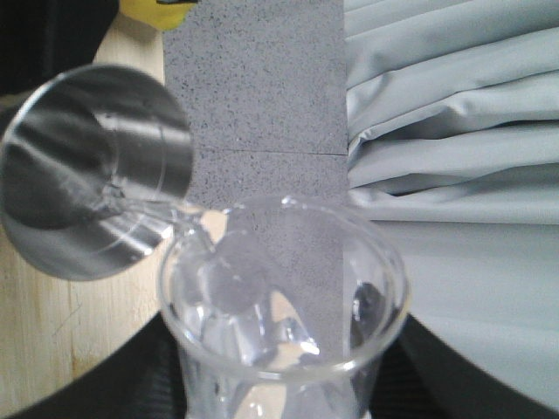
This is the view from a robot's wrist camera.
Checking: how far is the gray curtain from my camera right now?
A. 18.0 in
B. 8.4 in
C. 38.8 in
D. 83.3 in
A

